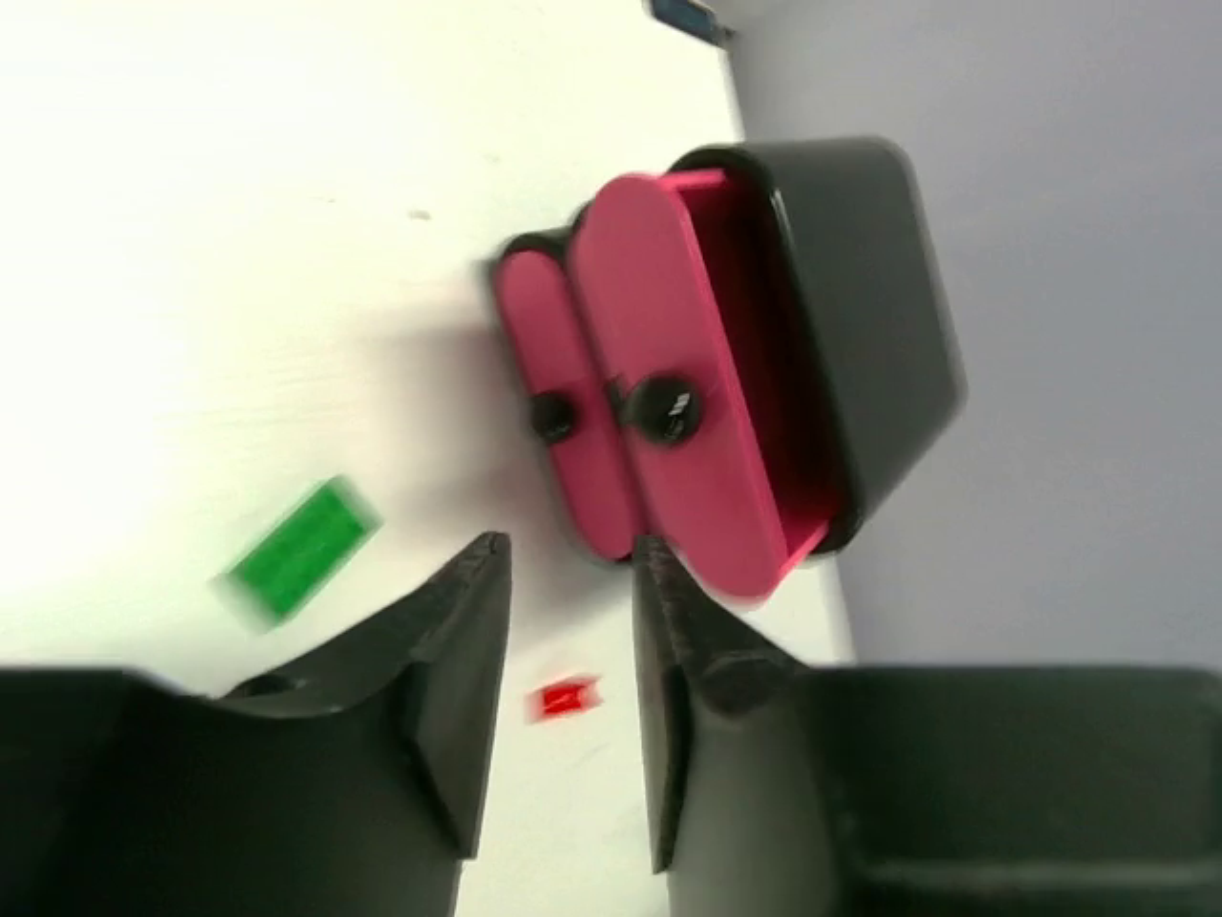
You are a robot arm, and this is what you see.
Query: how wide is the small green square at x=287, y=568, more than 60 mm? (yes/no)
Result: No
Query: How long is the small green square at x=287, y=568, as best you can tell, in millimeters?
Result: 66 mm
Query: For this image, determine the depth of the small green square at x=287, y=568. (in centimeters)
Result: 32.2 cm
